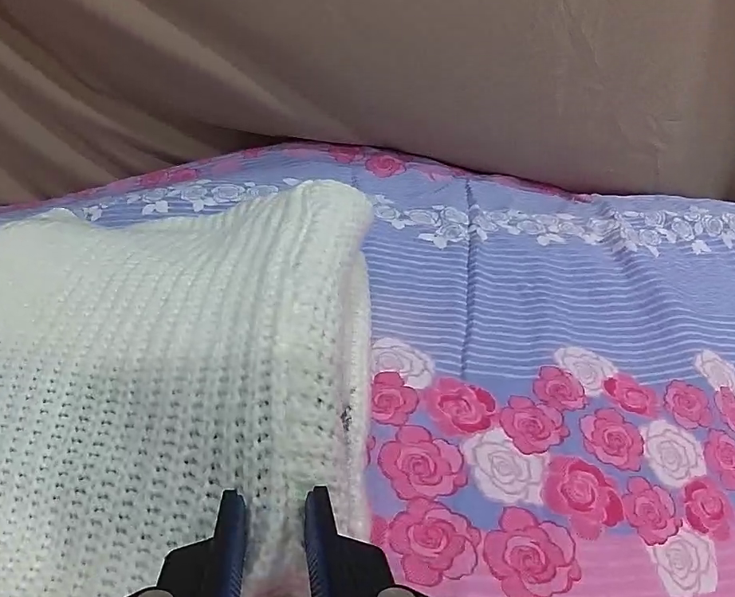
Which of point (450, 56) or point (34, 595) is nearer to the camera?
point (34, 595)

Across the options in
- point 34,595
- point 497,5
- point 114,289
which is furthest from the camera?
point 497,5

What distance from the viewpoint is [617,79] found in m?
0.36

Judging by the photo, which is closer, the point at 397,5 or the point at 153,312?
the point at 153,312

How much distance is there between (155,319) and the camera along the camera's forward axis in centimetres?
15.7

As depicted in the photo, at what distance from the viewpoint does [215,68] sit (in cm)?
38.5

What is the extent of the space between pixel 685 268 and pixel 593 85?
17.2 cm

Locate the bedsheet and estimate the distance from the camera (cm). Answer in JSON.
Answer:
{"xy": [633, 488], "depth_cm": 17.7}

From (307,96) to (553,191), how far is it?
0.23 metres

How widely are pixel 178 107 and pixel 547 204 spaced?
0.35 metres

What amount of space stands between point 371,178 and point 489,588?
1.088 feet

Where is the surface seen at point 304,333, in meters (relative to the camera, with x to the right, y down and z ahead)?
(-0.018, 0.010, 0.144)

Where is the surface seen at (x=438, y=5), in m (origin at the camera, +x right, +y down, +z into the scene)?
(0.066, -0.233, 0.341)

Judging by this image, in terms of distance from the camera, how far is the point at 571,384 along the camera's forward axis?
0.23 metres

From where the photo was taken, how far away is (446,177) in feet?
1.41

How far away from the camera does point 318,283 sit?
16.2 cm

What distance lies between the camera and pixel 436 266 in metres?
0.31

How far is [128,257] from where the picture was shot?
0.20 m
